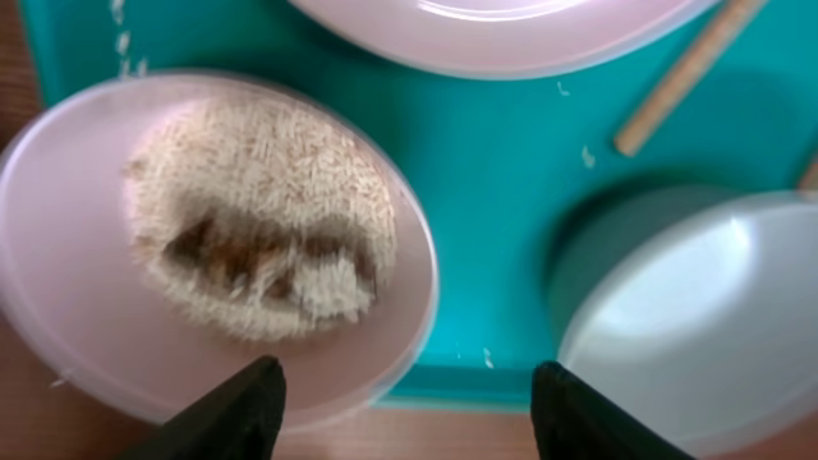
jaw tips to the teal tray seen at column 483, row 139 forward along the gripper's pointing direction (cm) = 8
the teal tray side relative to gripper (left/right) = right
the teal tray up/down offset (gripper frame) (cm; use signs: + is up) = 4
